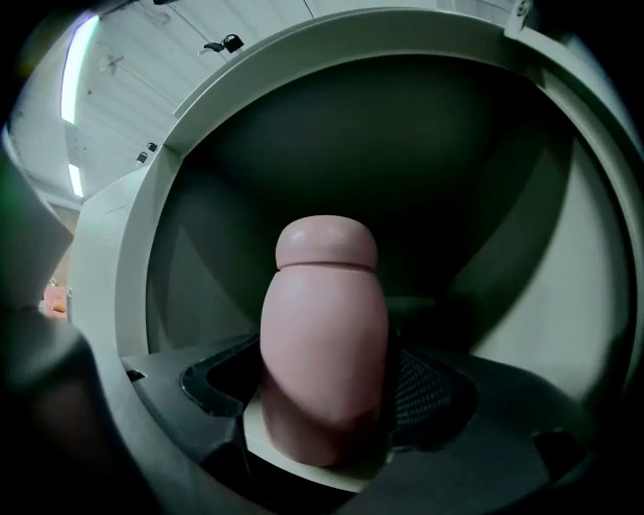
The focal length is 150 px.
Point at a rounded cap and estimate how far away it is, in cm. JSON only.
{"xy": [325, 238], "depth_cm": 6.9}
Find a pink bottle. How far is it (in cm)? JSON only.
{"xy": [325, 310], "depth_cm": 5.9}
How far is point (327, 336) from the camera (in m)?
0.06
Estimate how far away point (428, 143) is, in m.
0.10
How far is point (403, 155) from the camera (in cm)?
11.7
